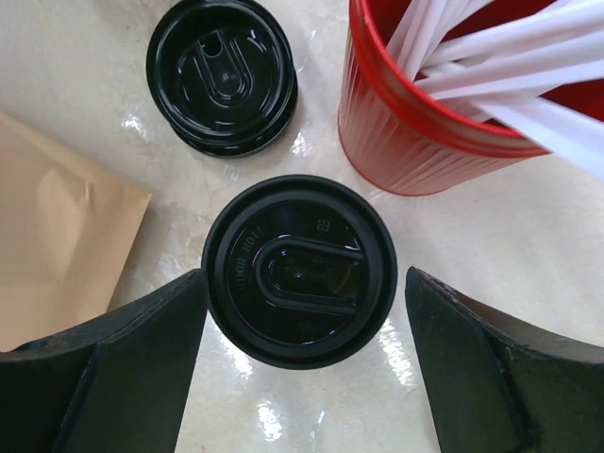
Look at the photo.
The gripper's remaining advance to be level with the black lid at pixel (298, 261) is 1 cm.
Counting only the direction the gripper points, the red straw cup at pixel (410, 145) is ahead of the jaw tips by 4 cm.
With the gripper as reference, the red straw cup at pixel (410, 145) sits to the right.
